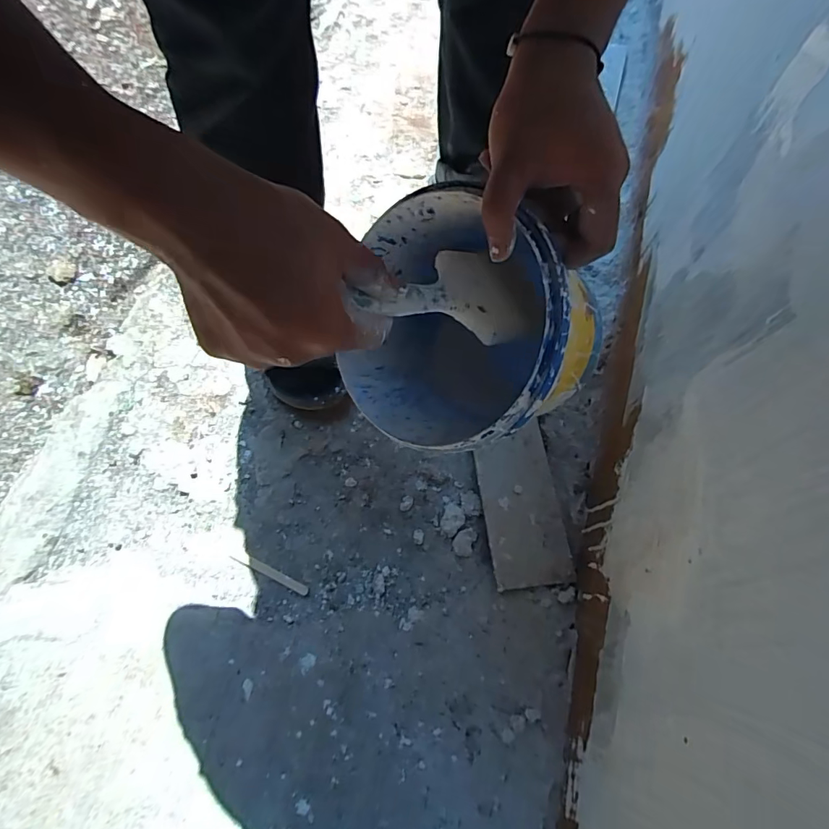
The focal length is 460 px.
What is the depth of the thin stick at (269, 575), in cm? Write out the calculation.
Endpoints: (231, 554), (308, 595)
True size ≈ 10.9 cm
Apparent size = √((308 − 231)² + (595 − 554)²) = 87 px
Depth = focal length × true size / apparent size = 460 × 10.9 / 87 = 57.6 cm
